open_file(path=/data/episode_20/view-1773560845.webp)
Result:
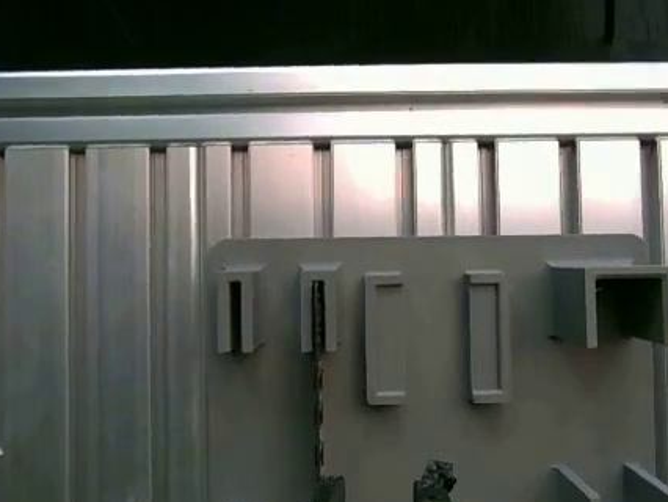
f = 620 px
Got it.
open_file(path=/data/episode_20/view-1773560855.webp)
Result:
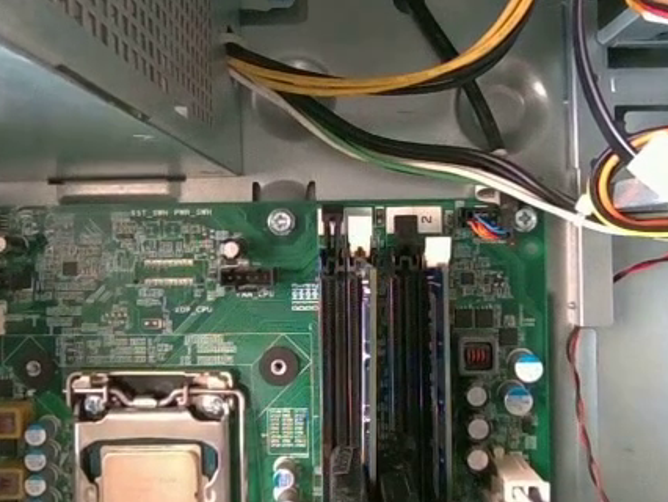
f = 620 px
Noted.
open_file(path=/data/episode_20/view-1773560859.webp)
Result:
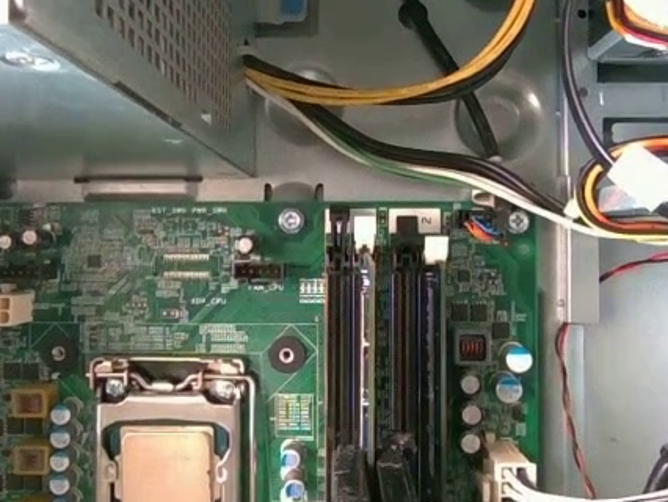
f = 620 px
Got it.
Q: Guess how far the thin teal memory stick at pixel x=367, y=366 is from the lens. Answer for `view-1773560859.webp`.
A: 0.190 m.
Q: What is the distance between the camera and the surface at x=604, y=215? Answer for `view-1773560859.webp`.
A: 0.179 m.
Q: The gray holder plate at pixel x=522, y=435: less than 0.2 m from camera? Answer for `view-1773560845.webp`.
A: No.
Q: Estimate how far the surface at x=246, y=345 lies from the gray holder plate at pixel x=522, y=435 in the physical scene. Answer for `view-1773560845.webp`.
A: 0.136 m.
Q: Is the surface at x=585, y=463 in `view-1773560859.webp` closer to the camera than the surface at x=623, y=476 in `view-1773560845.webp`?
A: Yes.
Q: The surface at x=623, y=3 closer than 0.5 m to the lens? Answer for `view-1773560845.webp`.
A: No.
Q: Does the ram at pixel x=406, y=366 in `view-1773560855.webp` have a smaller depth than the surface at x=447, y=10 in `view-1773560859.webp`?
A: Yes.
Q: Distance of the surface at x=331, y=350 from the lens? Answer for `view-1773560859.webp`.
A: 0.196 m.
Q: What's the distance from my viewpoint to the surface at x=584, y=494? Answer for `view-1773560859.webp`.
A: 0.209 m.
